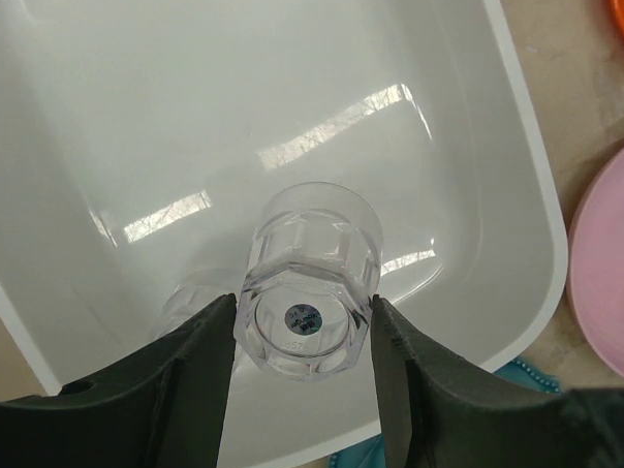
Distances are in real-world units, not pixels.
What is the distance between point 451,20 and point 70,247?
0.254m

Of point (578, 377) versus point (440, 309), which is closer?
point (440, 309)

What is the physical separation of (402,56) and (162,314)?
0.232m

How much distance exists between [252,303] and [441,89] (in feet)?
0.624

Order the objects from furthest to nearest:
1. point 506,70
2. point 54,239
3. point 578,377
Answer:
point 578,377 > point 54,239 > point 506,70

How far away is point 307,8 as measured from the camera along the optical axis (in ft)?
0.858

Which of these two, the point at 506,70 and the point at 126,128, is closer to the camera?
the point at 506,70

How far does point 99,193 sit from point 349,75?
0.594ft

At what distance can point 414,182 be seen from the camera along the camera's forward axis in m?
0.276

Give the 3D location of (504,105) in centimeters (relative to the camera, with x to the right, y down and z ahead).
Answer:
(10.0, -6.6, 20.5)

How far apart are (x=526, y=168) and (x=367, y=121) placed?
107 millimetres

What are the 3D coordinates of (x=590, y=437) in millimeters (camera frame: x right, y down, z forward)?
(22, 16, 30)

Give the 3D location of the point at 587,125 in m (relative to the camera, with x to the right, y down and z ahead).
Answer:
(0.199, -0.078, 0.282)

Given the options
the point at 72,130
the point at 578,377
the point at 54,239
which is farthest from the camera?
the point at 578,377

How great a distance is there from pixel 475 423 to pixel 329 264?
10.9 cm

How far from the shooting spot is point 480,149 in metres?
0.237

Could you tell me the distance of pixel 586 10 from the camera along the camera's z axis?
27.3 cm

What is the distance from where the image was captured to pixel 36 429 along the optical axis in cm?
3.2

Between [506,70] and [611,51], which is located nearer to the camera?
[506,70]

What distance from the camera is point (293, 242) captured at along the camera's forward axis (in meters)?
0.147

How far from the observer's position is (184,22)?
0.258m

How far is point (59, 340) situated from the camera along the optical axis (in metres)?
0.208

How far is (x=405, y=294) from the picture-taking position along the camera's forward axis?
0.283 metres
